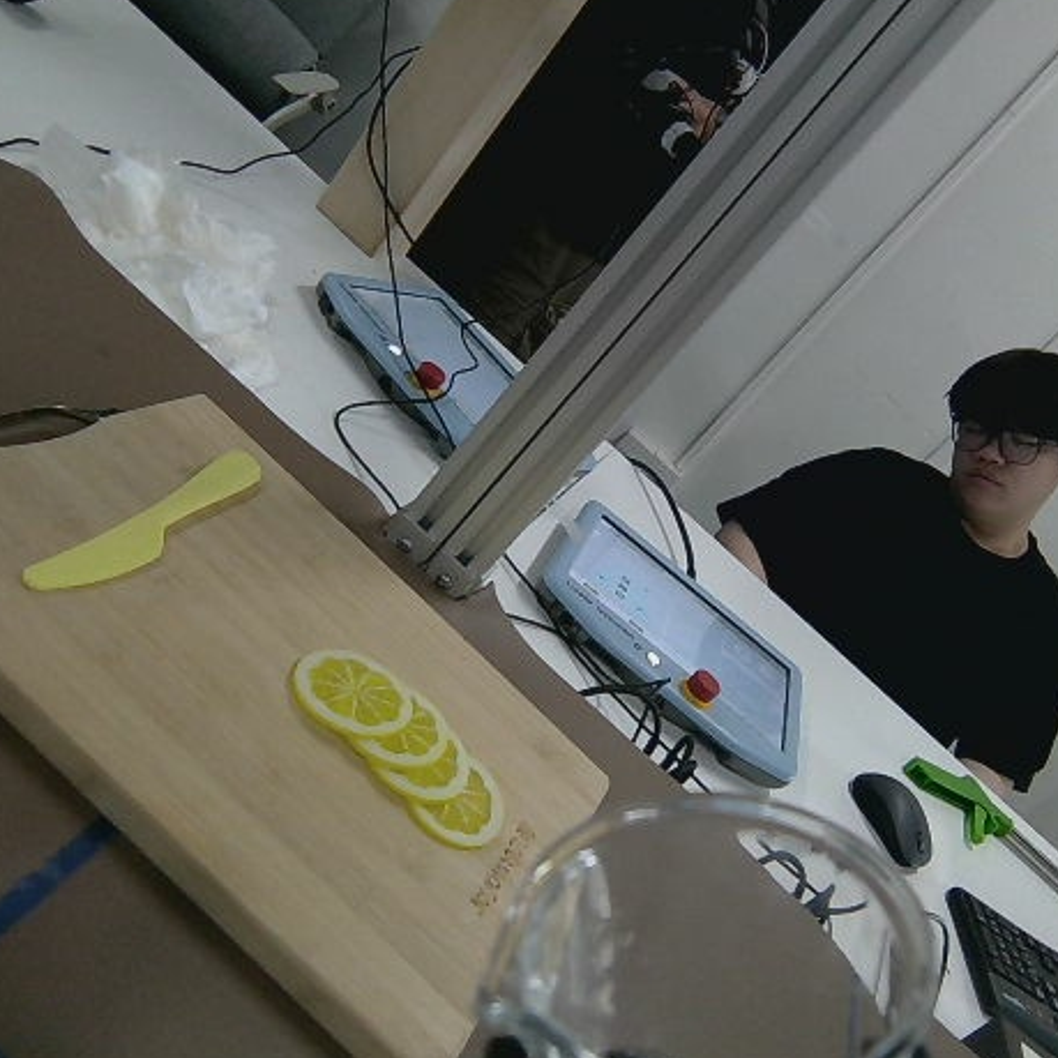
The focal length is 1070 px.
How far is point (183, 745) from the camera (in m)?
0.432
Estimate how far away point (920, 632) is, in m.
1.517
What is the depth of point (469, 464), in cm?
63.2
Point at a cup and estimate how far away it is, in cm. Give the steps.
Location: (694, 932)
Edge pixels: (499, 933), (930, 933)
Span in the image = 930 − 499 = 431 px
Real span ≈ 8.7 cm
Distance = focal length × real span ÷ span in the image = 1070 × 8.7 ÷ 431 = 21.6 cm
